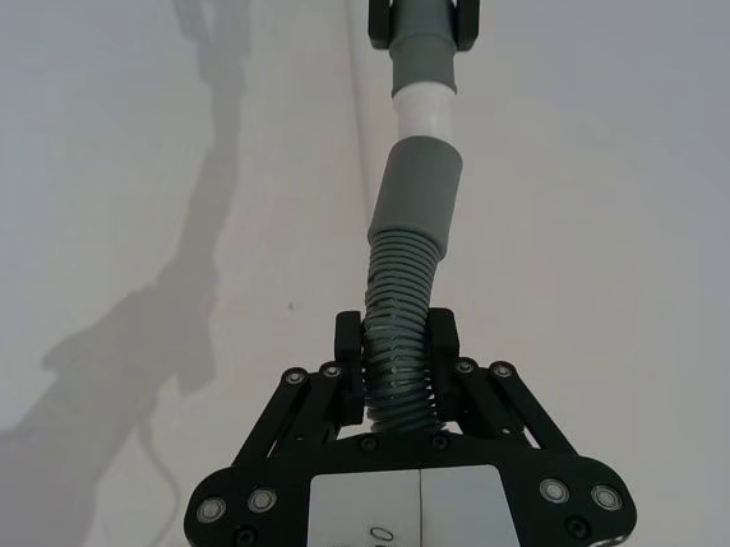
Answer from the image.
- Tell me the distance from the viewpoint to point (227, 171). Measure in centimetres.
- 26.8 cm.
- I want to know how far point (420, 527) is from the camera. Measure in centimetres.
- 9.5 cm.
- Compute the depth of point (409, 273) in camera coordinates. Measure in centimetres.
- 16.1 cm.
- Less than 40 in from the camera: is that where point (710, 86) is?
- Yep.
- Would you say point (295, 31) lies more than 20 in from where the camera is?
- Nope.
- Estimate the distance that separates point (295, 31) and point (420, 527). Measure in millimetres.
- 328 mm.
